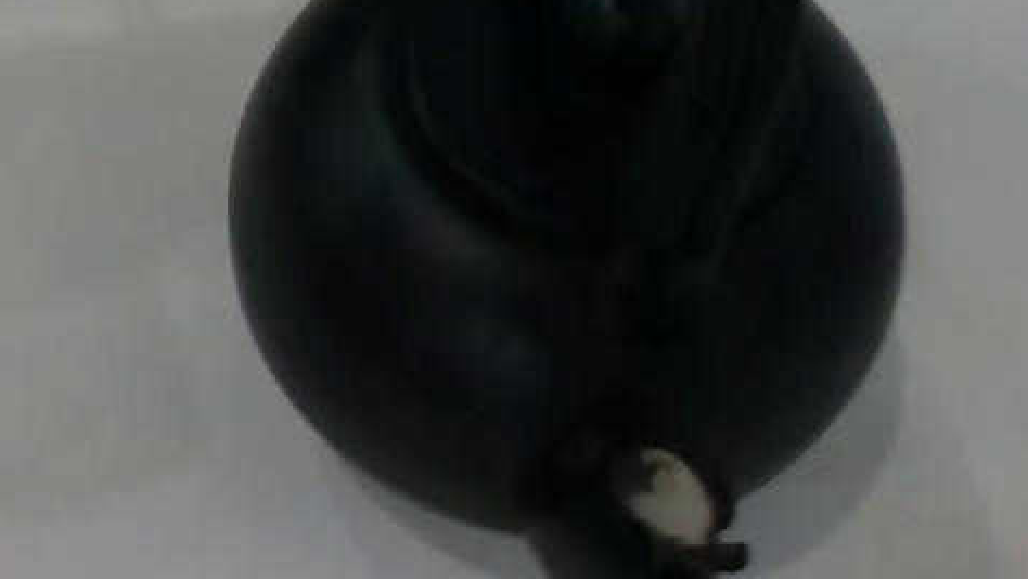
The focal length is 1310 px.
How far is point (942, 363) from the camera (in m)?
0.29
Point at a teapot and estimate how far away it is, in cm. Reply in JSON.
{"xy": [569, 191], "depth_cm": 20.0}
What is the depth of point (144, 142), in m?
0.30
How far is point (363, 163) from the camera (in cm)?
21.2
